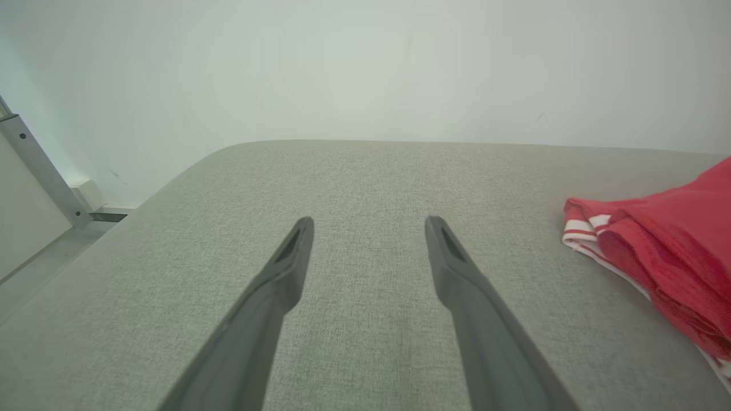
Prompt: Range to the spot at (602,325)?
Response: It's roughly 17.1 cm from the lens.

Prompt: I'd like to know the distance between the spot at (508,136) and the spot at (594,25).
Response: Looks like 22.6 cm.

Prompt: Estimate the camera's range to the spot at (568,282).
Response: Roughly 19.6 cm from the viewpoint.

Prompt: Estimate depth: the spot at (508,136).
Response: Depth: 58.4 cm.

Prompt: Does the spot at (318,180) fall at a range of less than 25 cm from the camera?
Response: No.

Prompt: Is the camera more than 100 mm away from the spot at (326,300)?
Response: Yes.

